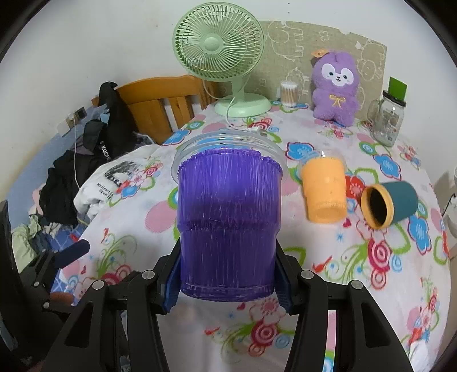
Grasp planning: width of the purple cup near (229,194)? Answer: 5.2 cm
From where the camera stands, is the orange cup near (322,174) or the purple cup near (229,194) closer? Answer: The purple cup
Say the depth of the purple plush toy. Answer: 31.3 cm
